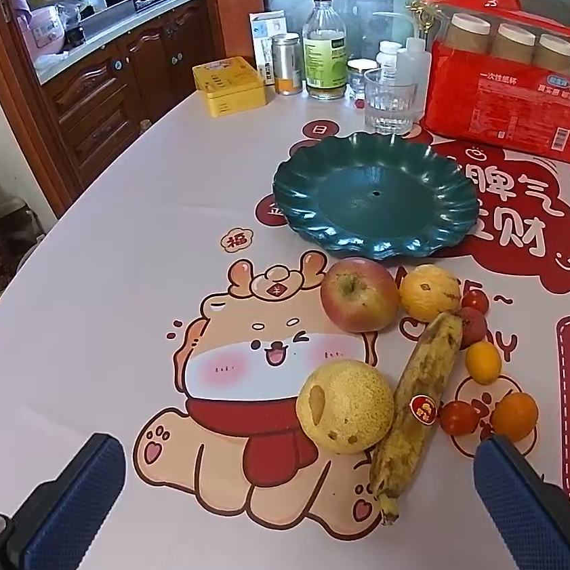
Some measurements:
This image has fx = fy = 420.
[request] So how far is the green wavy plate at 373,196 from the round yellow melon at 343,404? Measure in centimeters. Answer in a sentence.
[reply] The green wavy plate at 373,196 and the round yellow melon at 343,404 sit about 29.9 centimeters from each other.
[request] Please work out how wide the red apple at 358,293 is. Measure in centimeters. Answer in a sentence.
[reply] To grasp the red apple at 358,293, the gripper must open about 6.5 centimeters.
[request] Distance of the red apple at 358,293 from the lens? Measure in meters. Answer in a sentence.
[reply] The camera is separated from the red apple at 358,293 by 0.332 meters.
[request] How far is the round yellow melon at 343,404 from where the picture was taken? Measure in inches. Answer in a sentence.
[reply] The camera sees the round yellow melon at 343,404 at a depth of 10.3 inches.
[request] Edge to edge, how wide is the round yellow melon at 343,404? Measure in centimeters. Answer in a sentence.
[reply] In reality, the round yellow melon at 343,404 is 7.0 centimeters wide.
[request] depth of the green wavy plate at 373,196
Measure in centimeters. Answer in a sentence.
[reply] The green wavy plate at 373,196 appears at a camera distance of 47.4 centimeters.
